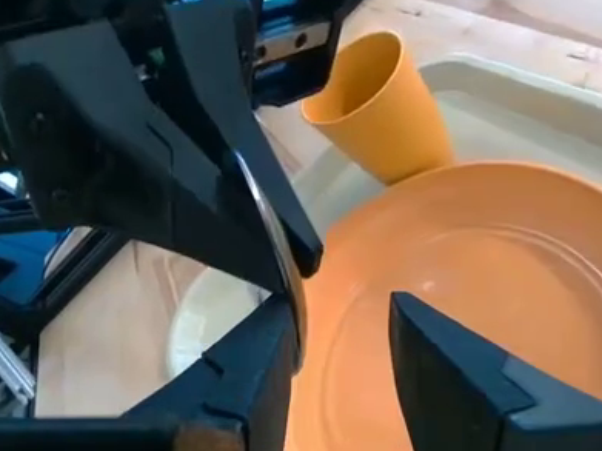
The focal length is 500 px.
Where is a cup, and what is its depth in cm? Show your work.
Position in the image: (373, 111)
Edge pixels: (333, 141), (427, 89)
Size in the image = sqrt((427 - 333)^2 + (141 - 89)^2) = 107 px
Physical size ≈ 6.9 cm
Distance from the camera = focal length * physical size / size in the image = 500 * 6.9 / 107 = 32.2 cm
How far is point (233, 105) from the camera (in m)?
0.128
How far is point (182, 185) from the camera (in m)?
0.113
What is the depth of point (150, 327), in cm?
50.9
